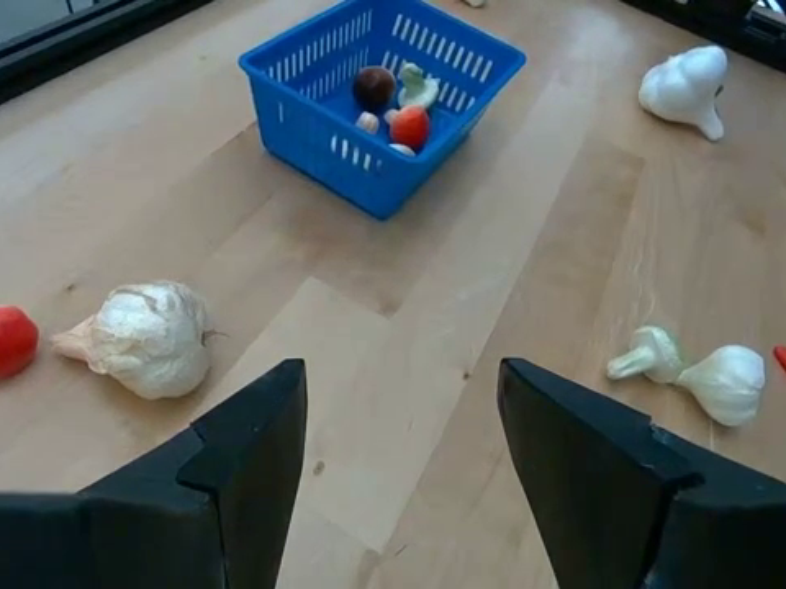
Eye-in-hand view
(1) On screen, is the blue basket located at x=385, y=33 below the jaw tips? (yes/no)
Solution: No.
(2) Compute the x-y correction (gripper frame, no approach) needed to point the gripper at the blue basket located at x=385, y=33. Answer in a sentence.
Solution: Shift 1.0 centimetres to the right and 10.4 centimetres up.
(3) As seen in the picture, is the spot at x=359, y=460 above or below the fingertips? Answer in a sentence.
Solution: The spot at x=359, y=460 appears below the fingertips in the picture.
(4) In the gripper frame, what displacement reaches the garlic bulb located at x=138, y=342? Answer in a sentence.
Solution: The TCP reaches the garlic bulb located at x=138, y=342 after a tool-frame translation of 8.7 centimetres to the left, 2.3 centimetres down and 7.3 centimetres forward.
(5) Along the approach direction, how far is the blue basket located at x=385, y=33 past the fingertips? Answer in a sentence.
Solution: It's 31.1 centimetres.
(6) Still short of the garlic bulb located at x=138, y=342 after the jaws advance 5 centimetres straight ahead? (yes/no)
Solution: Yes.
